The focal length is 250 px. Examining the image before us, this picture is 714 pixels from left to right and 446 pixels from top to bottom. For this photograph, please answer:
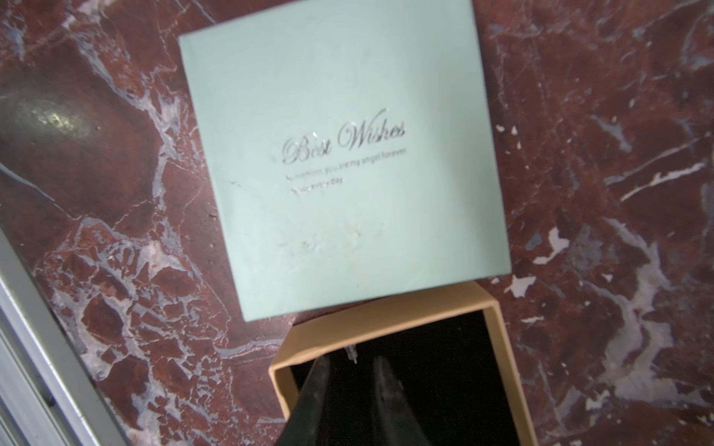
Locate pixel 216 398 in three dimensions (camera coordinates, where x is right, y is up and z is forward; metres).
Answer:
(-0.070, -0.086, 0.133)

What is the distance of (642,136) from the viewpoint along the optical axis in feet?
0.349

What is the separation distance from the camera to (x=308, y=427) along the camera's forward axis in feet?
0.207

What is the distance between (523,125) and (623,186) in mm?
50

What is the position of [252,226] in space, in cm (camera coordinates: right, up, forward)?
(-3.2, -0.1, 8.4)

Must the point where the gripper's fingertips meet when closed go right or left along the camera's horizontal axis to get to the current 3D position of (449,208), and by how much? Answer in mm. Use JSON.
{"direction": "right", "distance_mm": 31}

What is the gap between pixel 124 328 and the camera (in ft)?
0.431

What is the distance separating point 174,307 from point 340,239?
10.3 cm

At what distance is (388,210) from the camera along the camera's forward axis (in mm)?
81

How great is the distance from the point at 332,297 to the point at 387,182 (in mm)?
40

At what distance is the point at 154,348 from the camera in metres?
0.132

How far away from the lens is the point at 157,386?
0.134m

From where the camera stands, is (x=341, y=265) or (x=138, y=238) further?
(x=138, y=238)

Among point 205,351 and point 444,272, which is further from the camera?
point 205,351

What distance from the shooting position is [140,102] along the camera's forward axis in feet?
0.387

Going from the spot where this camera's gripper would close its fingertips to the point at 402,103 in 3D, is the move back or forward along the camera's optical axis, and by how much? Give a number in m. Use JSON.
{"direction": "back", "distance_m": 0.018}

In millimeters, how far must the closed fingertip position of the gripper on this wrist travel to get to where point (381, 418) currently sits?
28

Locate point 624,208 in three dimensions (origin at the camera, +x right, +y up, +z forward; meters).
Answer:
(0.121, 0.007, 0.110)

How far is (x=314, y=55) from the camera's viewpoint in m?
0.078

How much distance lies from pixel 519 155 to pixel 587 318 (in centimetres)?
7.8

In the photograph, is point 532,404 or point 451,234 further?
point 532,404

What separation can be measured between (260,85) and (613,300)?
0.559ft

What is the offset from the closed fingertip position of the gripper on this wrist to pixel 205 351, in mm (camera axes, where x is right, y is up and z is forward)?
(-75, -11, 35)

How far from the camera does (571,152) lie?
10.9 centimetres
